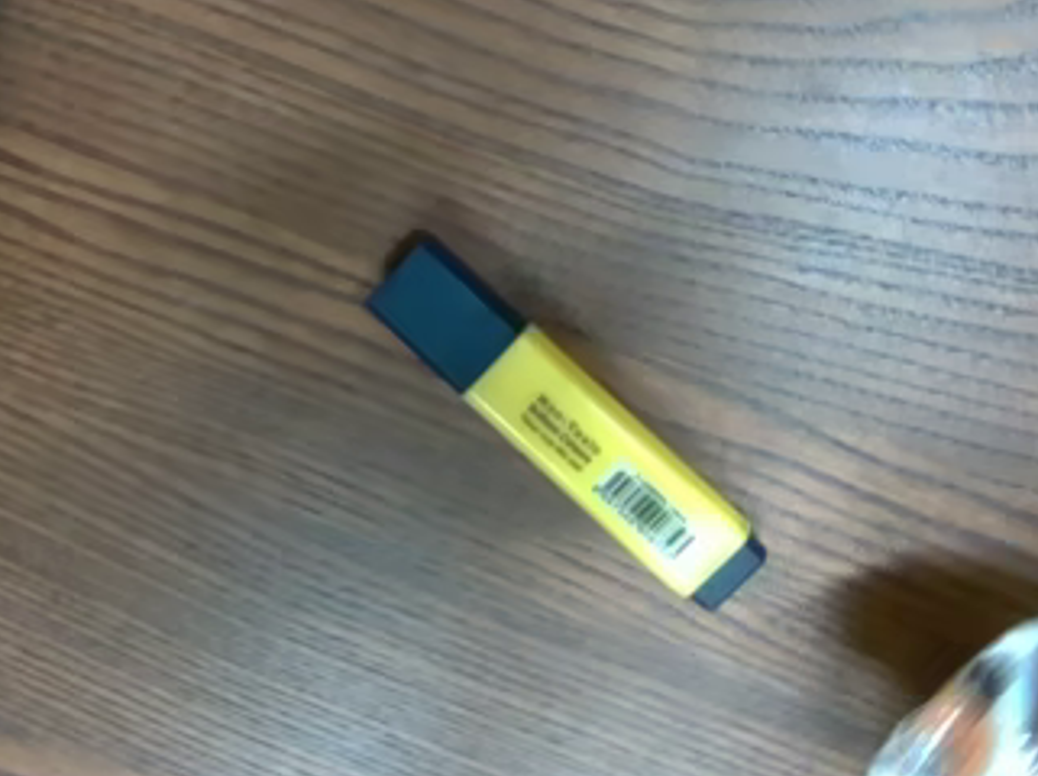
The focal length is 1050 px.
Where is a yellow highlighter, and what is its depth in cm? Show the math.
Location: (470, 337)
Edge pixels: (395, 265), (739, 583)
Size in the image = √((739 − 395)² + (583 − 265)²) = 468 px
Real size ≈ 11.4 cm
Distance = focal length × real size / size in the image = 1050 × 11.4 / 468 = 25.6 cm
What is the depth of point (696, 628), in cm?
27.3
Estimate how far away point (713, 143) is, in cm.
25.6
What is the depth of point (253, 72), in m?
0.27
